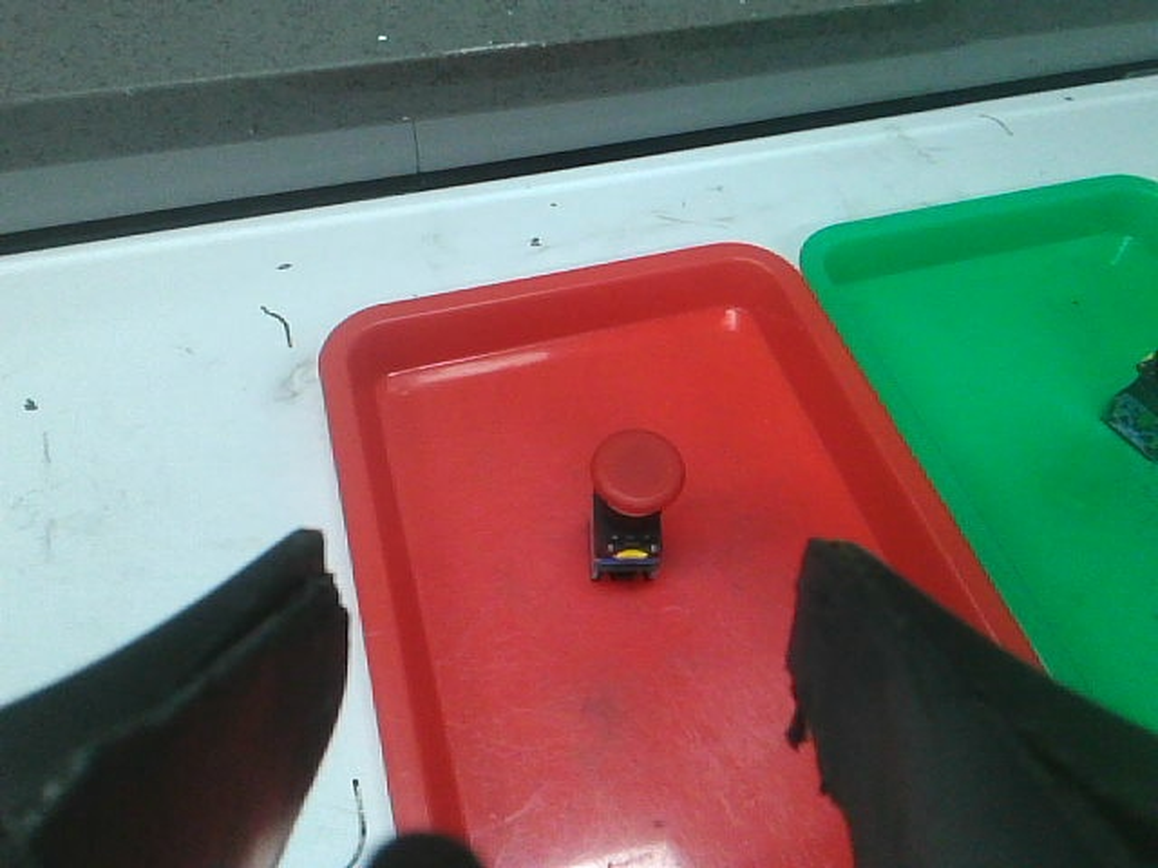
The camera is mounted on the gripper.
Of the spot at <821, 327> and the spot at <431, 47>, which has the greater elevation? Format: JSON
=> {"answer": "spot at <431, 47>"}
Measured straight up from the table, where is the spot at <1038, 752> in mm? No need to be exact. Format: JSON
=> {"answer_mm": 305}
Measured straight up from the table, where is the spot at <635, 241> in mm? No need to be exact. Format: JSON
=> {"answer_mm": 0}
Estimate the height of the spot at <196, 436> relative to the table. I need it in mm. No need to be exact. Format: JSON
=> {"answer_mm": 0}
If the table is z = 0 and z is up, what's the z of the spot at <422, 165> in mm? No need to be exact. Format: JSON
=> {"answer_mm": 17}
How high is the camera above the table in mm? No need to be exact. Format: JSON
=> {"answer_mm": 376}
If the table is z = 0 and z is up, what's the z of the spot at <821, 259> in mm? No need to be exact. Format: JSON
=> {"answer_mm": 22}
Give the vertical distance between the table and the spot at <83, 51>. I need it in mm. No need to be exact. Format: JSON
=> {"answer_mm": 98}
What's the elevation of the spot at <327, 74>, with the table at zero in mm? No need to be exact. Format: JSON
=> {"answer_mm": 92}
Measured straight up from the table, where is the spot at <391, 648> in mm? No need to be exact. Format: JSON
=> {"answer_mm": 26}
